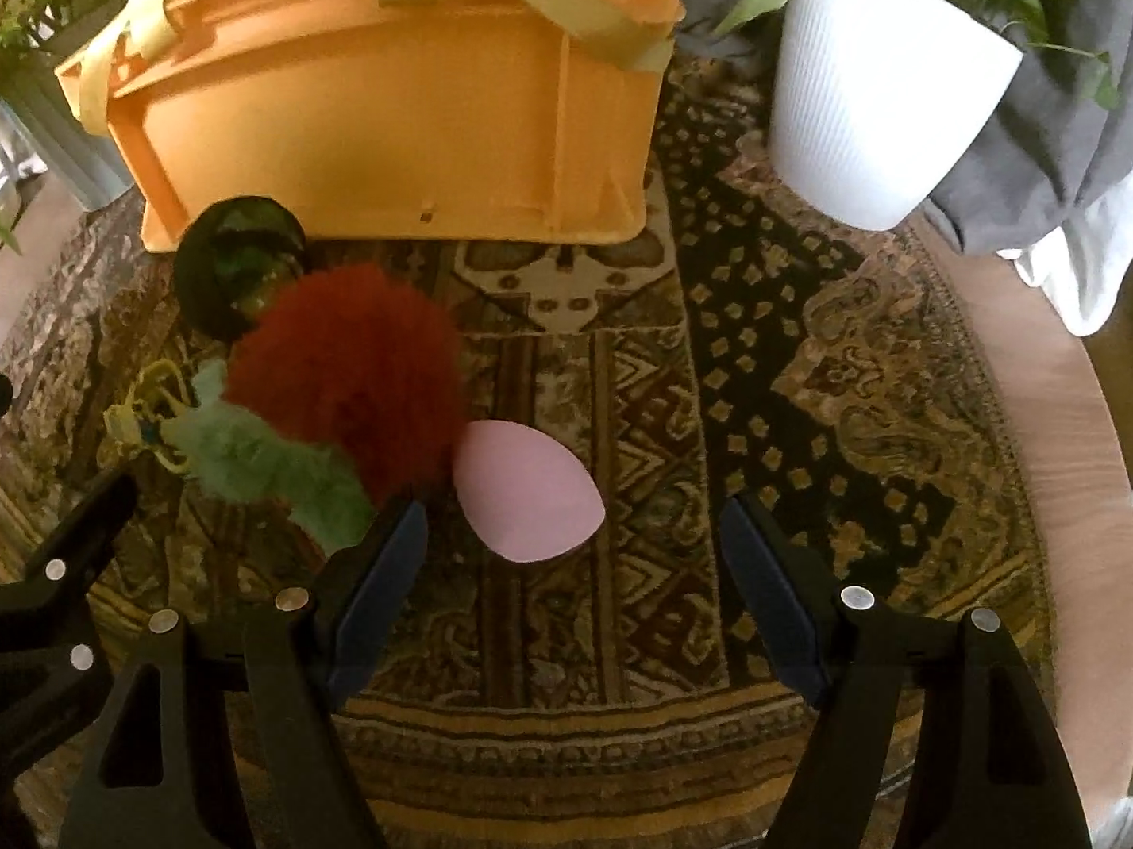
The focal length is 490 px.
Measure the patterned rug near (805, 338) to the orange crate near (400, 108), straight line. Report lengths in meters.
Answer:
I'd say 0.200 m.
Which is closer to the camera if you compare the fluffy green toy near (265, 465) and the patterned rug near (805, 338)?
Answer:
Going with the fluffy green toy.
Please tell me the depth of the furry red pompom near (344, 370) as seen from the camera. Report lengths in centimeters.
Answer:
About 11.8 cm.
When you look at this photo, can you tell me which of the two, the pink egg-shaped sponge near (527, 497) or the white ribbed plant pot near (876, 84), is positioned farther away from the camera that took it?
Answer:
That's the white ribbed plant pot.
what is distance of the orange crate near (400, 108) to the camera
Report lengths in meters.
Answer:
Around 0.165 m.
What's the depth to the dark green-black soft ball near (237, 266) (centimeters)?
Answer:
Roughly 15.0 cm.
